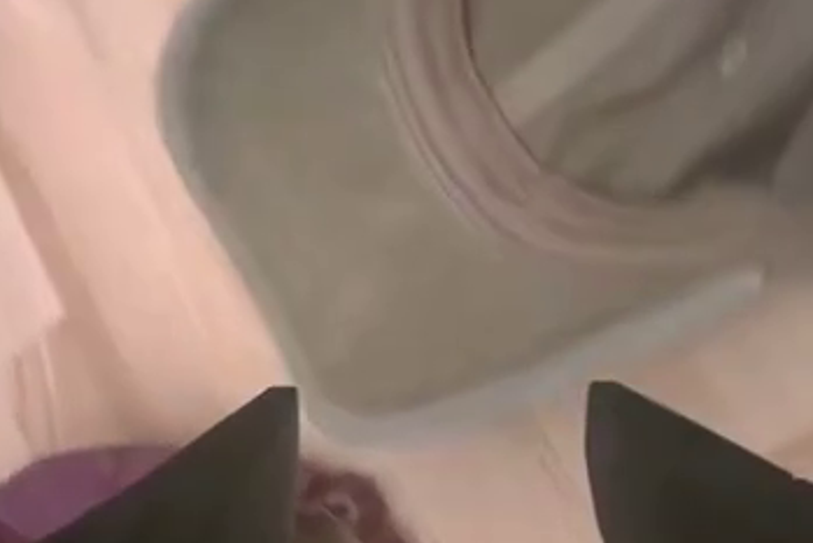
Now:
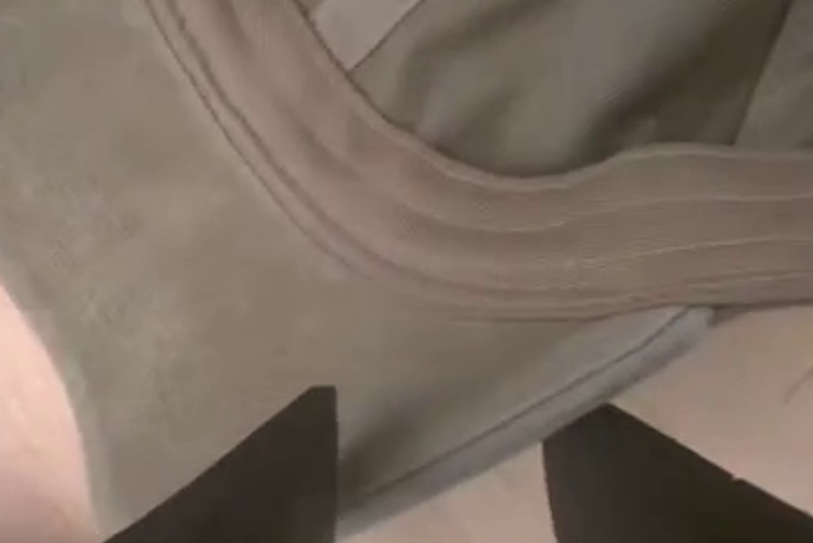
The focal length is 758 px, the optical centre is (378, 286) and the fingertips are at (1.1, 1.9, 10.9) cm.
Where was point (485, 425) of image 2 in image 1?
[601, 343]
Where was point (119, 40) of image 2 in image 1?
[366, 104]
